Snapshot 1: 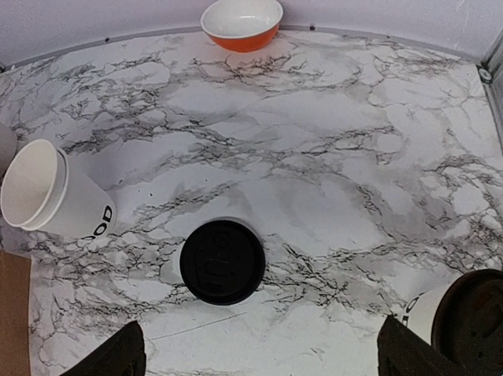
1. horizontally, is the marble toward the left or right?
Right.
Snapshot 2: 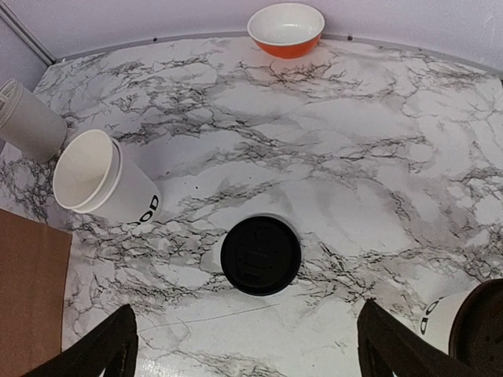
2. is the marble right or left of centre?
Right.
